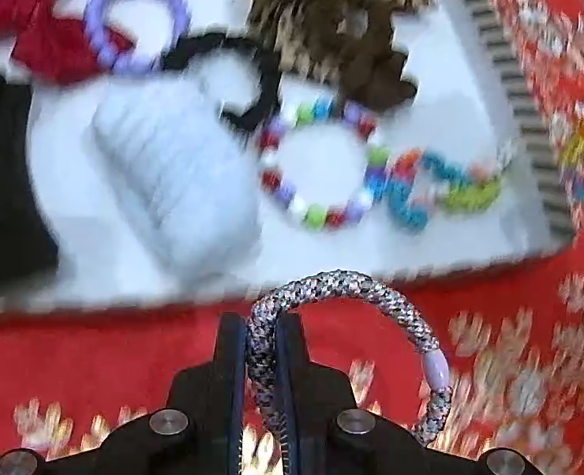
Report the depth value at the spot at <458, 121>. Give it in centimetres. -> 27.2 centimetres
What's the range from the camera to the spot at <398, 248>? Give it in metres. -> 0.237 metres
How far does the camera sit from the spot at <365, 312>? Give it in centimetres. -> 22.5 centimetres
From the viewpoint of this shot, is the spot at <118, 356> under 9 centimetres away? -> No
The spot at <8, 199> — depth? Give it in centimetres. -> 17.0 centimetres
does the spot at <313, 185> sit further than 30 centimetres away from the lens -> No
